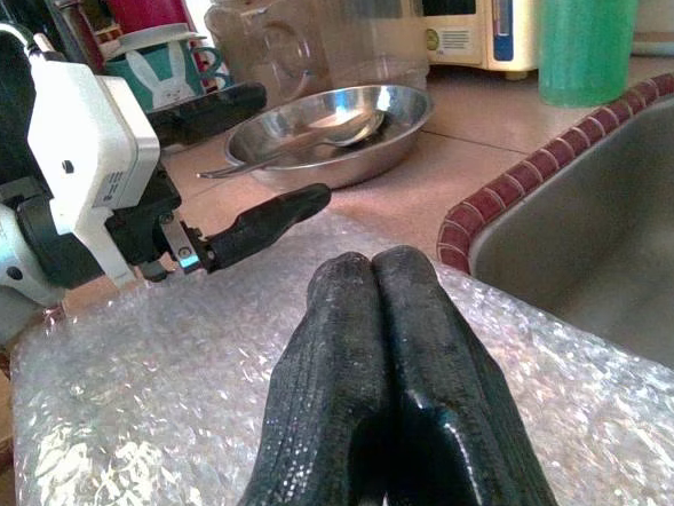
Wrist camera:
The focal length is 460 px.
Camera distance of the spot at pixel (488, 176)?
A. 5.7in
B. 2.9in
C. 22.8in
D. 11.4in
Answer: D
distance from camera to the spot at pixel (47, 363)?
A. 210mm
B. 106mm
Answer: A
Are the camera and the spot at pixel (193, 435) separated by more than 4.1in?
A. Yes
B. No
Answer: A
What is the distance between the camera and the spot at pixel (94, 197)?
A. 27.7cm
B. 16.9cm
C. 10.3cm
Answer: B
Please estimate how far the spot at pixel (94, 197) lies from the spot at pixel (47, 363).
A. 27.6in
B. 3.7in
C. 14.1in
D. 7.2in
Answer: B
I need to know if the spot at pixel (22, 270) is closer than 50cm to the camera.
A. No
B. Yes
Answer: B
